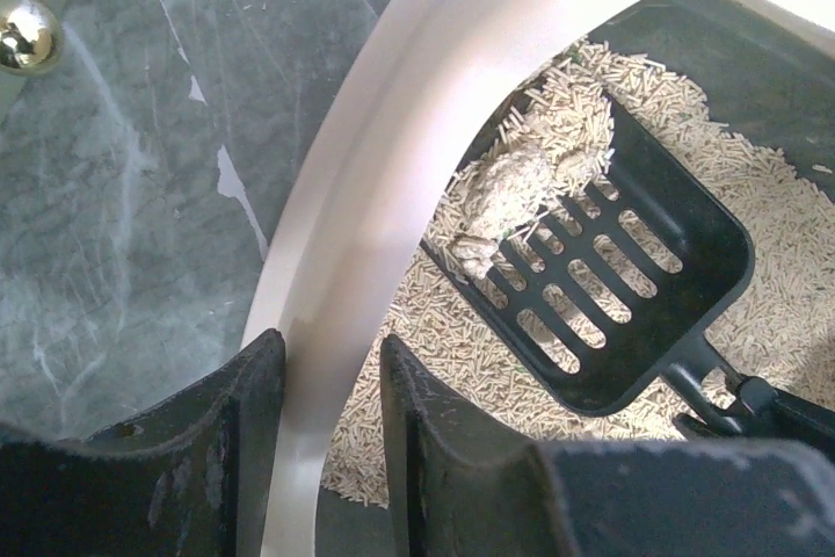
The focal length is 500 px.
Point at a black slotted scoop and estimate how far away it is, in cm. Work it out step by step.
Pixel: (656, 345)
Edges: (527, 369), (717, 202)
Span in the image = √((717 - 527)² + (369 - 202)²) = 253 px
Actual span ≈ 9.9 cm
Distance from the camera = focal length × actual span / span in the image = 500 × 9.9 / 253 = 19.6 cm
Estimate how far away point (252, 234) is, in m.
0.219
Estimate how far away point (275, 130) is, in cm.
21.1
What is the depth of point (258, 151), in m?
0.211
